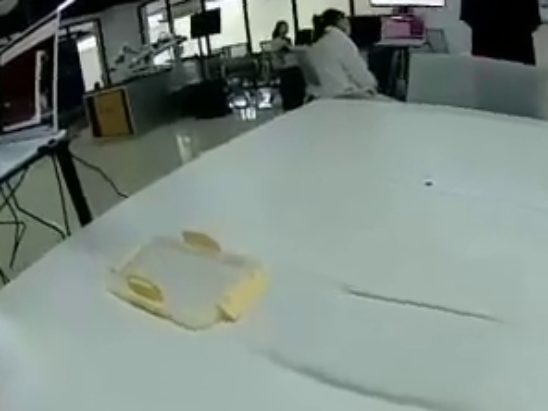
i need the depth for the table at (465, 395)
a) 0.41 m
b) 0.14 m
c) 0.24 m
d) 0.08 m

c) 0.24 m

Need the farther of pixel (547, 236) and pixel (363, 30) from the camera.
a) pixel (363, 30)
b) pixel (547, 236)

a) pixel (363, 30)

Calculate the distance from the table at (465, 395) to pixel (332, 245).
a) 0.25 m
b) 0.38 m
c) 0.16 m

a) 0.25 m

